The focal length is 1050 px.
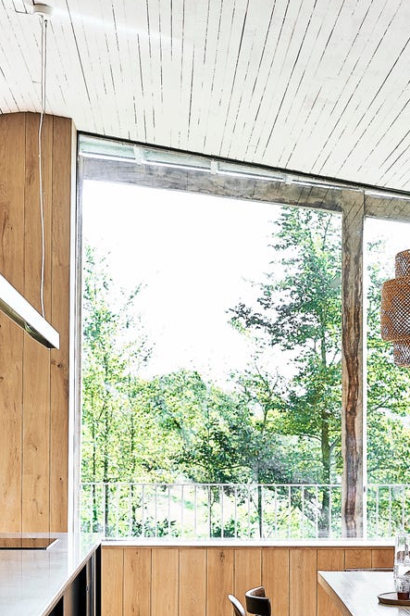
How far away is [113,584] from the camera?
6187 mm

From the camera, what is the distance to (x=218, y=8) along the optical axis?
449 centimetres

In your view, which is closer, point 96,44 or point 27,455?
point 96,44

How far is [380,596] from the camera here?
4218mm

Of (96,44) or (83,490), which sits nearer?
(96,44)

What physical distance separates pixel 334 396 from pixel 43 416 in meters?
1.82

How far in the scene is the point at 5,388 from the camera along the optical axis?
614 cm

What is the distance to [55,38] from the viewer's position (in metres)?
5.14

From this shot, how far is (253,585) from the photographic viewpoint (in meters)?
6.15

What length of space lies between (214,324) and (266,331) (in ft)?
1.08

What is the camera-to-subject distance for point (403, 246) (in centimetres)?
675

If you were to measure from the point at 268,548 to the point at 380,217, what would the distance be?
7.27 feet

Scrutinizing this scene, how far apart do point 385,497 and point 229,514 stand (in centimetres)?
99

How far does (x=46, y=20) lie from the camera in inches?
195

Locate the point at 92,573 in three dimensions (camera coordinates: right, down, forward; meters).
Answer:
(-0.54, 1.27, 4.96)

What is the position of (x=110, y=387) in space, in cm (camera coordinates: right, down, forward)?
(-59, 50, 654)

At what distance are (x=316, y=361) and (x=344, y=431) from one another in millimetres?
471

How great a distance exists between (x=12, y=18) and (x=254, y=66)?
3.69 ft

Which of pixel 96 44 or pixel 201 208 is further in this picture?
pixel 201 208

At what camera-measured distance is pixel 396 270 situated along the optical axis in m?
4.98

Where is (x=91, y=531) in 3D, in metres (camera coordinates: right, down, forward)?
(-0.70, 1.37, 6.40)
